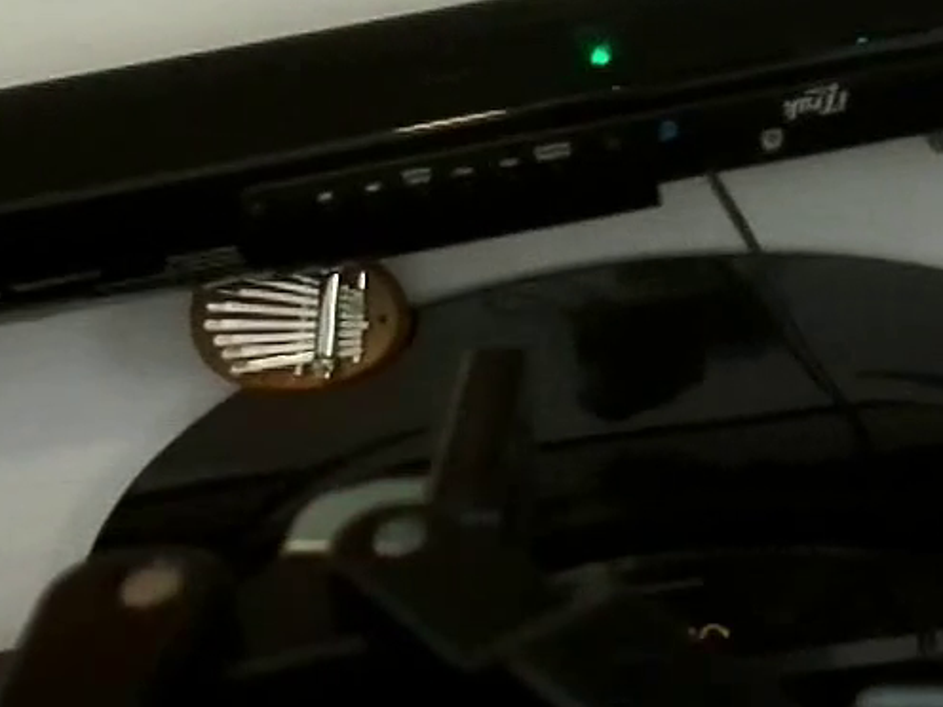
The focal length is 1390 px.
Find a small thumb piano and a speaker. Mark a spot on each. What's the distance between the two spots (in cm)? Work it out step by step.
Small thumb piano: pixel (299, 325), depth ≈ 44.8 cm
Speaker: pixel (187, 120), depth ≈ 40.6 cm
Offset across the image ≈ 6.7 cm
Depth offset = 44.8 - 40.6 = 4.2 cm
Straight-line distance = sqrt(offset across the image^2 + depth offset^2) = sqrt(6.7^2 + 4.2^2) = 7.9 cm
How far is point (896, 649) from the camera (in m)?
0.382
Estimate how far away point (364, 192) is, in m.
0.391
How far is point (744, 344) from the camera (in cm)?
47.9
